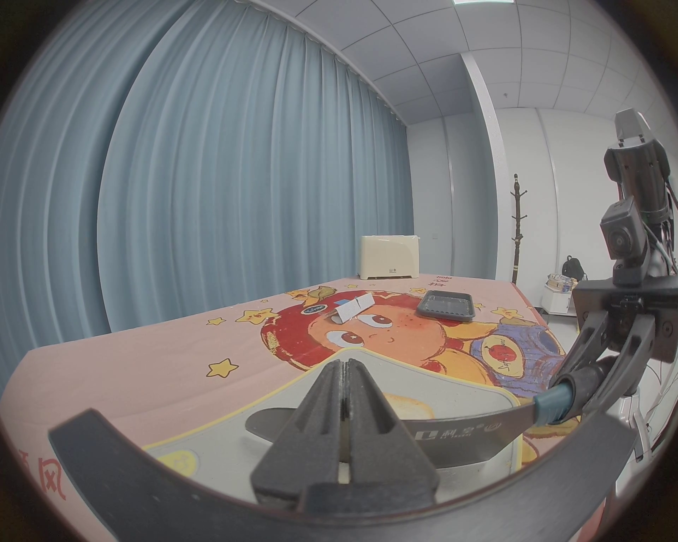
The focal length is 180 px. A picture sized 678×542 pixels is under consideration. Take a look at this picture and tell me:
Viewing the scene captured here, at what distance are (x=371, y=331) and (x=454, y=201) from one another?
287.3 centimetres

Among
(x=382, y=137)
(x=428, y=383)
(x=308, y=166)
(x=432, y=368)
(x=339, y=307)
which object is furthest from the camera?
(x=382, y=137)

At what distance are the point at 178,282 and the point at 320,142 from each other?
50.88 inches

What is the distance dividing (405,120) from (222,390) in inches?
143.30

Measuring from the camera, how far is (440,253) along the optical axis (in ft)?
8.538

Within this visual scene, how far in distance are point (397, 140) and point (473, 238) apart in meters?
1.797

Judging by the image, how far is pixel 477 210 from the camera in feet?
7.016

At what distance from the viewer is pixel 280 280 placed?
1073 millimetres

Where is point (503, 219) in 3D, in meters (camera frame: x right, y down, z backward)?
(1.376, -0.426, -1.170)

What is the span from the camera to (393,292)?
0.489m

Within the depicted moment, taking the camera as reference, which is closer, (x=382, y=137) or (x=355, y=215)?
(x=355, y=215)

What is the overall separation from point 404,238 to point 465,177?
2534 millimetres

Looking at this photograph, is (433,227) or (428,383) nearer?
(428,383)

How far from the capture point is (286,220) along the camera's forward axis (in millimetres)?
1110

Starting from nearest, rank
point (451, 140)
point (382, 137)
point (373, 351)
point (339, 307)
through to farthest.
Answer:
1. point (373, 351)
2. point (339, 307)
3. point (382, 137)
4. point (451, 140)

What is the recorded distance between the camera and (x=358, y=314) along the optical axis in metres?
0.347

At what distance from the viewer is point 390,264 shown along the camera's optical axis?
2.158ft

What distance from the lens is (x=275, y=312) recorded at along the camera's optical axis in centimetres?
36.3

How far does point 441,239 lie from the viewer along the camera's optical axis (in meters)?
2.557

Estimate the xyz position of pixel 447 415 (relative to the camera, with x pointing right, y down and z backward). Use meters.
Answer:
(0.089, 0.118, -0.110)

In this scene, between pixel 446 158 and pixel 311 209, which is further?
pixel 446 158

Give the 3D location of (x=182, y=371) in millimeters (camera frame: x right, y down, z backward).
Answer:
(-184, 119, -159)

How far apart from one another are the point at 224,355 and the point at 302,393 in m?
0.129
